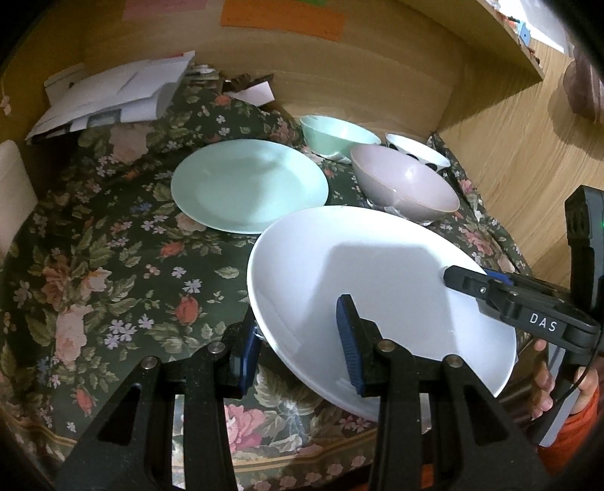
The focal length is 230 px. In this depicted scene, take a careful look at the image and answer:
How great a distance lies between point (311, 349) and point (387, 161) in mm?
303

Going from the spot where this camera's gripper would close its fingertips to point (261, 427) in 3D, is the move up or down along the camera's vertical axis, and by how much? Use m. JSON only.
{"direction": "down", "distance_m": 0.083}

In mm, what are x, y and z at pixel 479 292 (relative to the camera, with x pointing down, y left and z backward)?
(36, -132, -131)

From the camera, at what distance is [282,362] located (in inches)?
5.50

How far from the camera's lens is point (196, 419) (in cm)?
4.3

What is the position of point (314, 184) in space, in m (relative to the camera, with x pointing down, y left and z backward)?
(-0.073, -0.016, -0.277)

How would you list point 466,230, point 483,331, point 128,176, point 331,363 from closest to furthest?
point 331,363 < point 483,331 < point 128,176 < point 466,230

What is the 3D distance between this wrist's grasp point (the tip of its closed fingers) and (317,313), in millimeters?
11

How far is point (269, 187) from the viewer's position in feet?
0.88

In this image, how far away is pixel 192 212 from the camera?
0.20 meters

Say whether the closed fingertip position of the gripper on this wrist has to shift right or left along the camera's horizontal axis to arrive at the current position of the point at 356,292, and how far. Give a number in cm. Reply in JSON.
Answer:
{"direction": "right", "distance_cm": 3.6}

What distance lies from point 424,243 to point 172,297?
0.22 metres

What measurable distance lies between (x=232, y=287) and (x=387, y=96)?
474 mm

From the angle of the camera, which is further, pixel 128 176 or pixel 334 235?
pixel 128 176

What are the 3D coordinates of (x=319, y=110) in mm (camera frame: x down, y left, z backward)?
(-259, -34, -397)

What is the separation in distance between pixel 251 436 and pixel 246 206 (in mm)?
213

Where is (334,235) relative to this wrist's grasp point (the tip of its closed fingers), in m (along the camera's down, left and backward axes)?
(-0.041, -0.024, -0.040)

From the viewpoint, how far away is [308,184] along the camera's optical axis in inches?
11.03

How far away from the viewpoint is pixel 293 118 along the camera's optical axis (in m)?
0.40

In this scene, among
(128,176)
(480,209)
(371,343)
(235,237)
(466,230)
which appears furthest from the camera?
(480,209)

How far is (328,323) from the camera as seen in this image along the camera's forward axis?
126 mm

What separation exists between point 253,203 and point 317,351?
179 millimetres

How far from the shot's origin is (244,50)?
27.3 centimetres

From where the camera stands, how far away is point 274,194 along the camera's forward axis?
262 millimetres

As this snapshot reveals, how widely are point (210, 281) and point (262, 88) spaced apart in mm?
282

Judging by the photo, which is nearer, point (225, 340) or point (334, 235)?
point (225, 340)
